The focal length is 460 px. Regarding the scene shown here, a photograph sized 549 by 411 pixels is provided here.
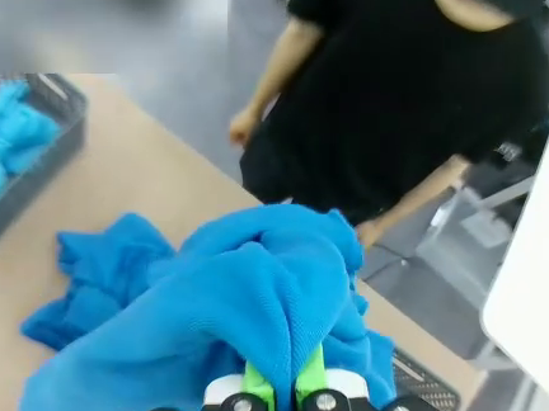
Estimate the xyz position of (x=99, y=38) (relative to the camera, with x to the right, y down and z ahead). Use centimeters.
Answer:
(-77.9, -75.4, 187.3)

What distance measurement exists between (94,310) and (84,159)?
29.2 cm

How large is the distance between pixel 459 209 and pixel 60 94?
189.3 cm

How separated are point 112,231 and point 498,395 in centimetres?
195.7

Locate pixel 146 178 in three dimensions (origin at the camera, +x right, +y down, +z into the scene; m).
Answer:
(-0.229, -0.051, 0.808)

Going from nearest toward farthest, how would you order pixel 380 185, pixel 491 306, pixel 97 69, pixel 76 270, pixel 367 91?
pixel 76 270
pixel 367 91
pixel 380 185
pixel 491 306
pixel 97 69

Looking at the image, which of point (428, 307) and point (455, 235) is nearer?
point (428, 307)

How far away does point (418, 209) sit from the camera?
209.1 centimetres

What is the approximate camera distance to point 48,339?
0.628m

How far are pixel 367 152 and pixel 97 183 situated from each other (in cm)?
48.7

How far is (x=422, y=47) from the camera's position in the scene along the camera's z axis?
637 millimetres

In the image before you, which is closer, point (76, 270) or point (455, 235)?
point (76, 270)

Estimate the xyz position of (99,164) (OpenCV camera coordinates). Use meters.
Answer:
(-0.314, -0.078, 0.789)

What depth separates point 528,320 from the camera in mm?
977

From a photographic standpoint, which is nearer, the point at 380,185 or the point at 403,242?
the point at 380,185

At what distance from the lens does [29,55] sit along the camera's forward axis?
5.732ft

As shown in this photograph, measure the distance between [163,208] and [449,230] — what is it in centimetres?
167.0

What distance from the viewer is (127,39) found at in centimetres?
191.4

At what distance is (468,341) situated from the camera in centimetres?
192.5

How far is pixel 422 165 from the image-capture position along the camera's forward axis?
31.60 inches

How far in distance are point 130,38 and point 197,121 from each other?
0.526 metres

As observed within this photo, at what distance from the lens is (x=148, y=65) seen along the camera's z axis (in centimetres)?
189.3

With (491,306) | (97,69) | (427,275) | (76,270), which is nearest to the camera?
(76,270)
